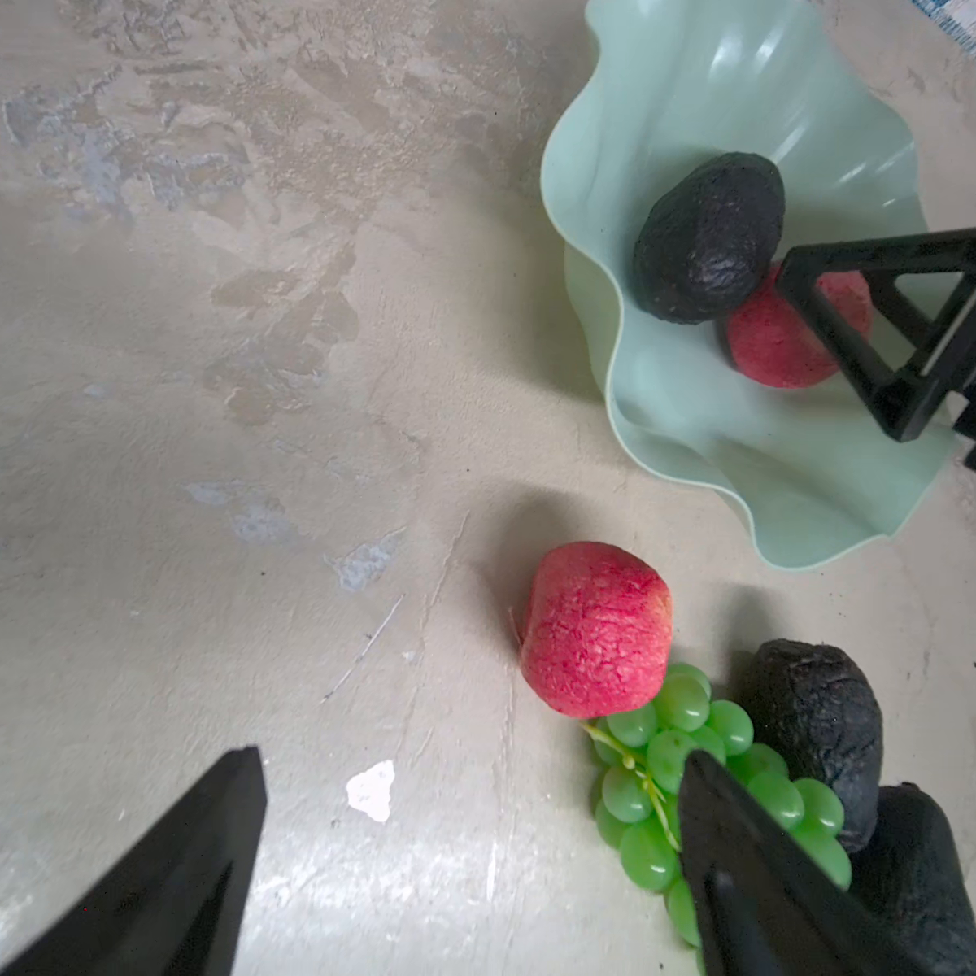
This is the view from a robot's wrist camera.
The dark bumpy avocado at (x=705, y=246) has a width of 0.055 metres.
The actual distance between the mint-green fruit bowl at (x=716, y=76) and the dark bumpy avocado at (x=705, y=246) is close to 0.085 metres.
